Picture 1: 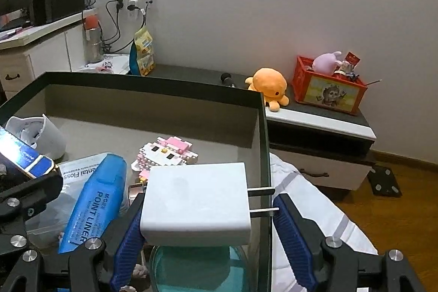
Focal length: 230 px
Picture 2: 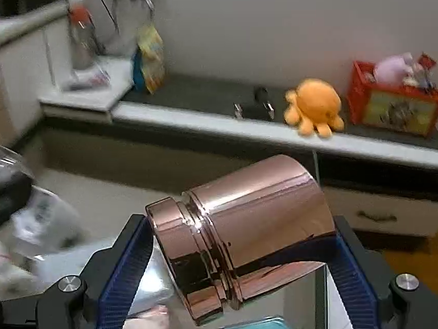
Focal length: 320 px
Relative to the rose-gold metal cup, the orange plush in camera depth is farther.
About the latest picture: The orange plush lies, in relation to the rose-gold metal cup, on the right side of it in the image.
